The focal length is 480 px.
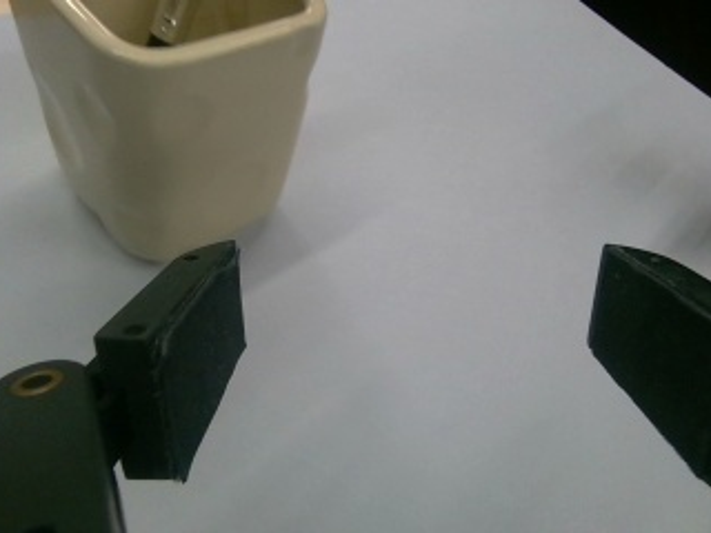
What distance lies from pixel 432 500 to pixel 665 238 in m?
0.261

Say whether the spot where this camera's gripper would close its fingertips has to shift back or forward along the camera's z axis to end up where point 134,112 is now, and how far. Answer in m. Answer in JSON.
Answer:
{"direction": "forward", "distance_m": 0.029}

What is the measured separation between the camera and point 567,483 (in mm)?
217

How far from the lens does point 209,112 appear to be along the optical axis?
0.154 metres

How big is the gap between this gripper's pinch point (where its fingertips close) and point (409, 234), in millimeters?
162

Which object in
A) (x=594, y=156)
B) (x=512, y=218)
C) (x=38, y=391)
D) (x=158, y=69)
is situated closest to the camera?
(x=38, y=391)

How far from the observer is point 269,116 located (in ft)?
0.581

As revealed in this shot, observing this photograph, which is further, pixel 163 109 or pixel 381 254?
pixel 381 254

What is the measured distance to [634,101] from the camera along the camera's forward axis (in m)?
0.423

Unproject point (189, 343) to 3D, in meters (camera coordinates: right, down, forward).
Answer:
(-0.026, 0.012, 0.078)

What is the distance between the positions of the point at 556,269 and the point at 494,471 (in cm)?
13.3

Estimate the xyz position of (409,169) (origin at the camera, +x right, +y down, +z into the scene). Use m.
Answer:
(0.034, -0.060, 0.299)

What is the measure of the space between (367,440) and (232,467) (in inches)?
2.18

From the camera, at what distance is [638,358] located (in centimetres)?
8.5

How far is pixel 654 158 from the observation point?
384 millimetres

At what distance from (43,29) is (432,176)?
0.689 feet

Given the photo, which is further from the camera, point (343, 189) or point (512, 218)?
point (512, 218)

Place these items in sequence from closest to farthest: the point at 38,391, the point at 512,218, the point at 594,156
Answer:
the point at 38,391
the point at 512,218
the point at 594,156

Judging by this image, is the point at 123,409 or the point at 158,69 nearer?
the point at 123,409

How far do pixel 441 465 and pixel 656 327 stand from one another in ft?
0.481

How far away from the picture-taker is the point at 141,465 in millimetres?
73

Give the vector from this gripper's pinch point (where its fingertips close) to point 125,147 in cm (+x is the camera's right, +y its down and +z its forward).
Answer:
(-8.5, -4.0, 4.2)

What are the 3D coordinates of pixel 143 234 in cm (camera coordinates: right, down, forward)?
(-8.3, -1.3, 19.0)

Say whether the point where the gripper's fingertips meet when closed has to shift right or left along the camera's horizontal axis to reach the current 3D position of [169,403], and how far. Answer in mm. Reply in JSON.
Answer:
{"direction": "left", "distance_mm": 40}

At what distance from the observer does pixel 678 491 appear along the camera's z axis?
231 millimetres

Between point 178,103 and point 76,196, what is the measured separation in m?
0.113

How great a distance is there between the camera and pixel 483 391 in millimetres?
230
